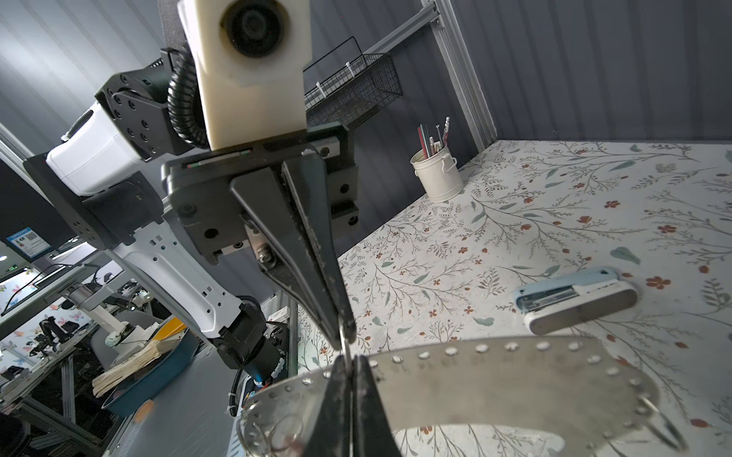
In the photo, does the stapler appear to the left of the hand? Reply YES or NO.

NO.

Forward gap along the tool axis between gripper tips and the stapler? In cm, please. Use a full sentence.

The remaining forward travel before the fingers are even with the stapler is 14.9 centimeters.

